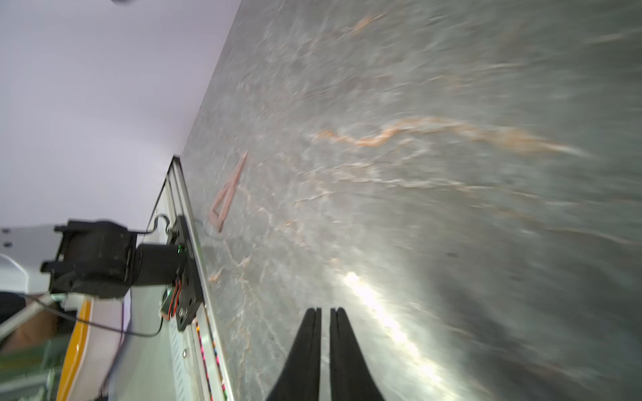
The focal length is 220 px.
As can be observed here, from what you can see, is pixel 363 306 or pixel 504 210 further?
pixel 363 306

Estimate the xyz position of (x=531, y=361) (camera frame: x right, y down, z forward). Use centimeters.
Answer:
(8.9, 6.6, 9.5)

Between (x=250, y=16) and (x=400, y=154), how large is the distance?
1.381 feet

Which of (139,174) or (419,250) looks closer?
(419,250)

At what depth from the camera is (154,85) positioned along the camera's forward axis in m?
0.487

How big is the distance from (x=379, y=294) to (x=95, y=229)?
0.372 meters

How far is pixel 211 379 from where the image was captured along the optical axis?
0.851ft

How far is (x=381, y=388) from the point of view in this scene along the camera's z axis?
13.3cm

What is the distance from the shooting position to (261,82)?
0.323 metres

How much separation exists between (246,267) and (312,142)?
150 millimetres

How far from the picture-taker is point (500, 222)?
11.1cm

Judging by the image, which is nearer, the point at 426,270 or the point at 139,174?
the point at 426,270

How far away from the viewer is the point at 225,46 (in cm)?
47.7

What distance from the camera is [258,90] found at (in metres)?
0.324

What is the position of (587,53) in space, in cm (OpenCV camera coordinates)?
(12.1, -6.0, 10.1)

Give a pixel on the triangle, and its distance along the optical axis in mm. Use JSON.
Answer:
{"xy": [227, 197], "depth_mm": 326}

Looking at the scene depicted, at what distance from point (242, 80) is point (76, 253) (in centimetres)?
31.8

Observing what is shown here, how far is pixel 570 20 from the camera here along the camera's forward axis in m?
0.108
